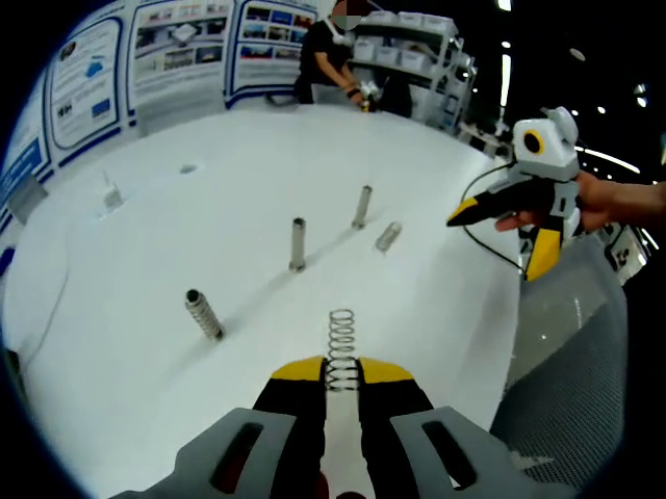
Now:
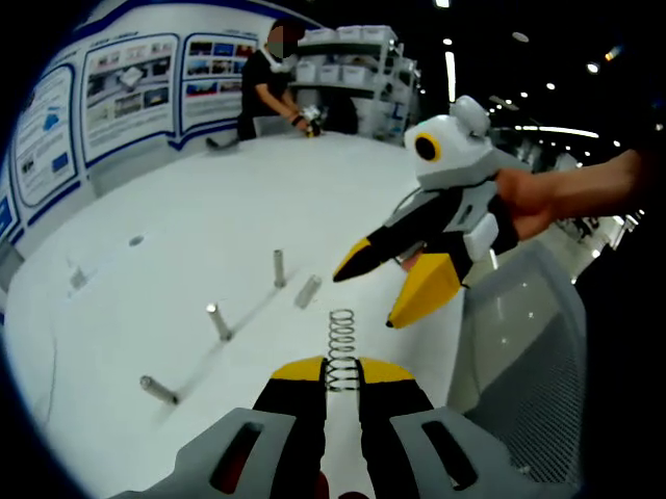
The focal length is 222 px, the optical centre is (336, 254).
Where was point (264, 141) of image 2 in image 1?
[321, 108]
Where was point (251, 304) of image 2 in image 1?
[326, 238]
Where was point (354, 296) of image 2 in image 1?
[429, 251]
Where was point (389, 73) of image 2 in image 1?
[447, 65]
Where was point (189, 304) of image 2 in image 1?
[252, 229]
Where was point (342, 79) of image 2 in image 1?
[400, 63]
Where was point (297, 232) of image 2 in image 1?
[369, 185]
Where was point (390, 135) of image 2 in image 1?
[440, 126]
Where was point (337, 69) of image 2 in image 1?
[396, 52]
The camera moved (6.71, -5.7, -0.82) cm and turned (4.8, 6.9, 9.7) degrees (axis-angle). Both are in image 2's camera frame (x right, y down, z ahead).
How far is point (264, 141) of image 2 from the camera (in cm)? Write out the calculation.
Same point in image 1: (321, 108)
Lens distortion: too large to triangulate
Estimated depth ≈ 109.0 cm
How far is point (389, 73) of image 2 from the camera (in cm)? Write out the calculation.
Same point in image 1: (447, 65)
Lens distortion: too large to triangulate
Estimated depth ≈ 201.0 cm
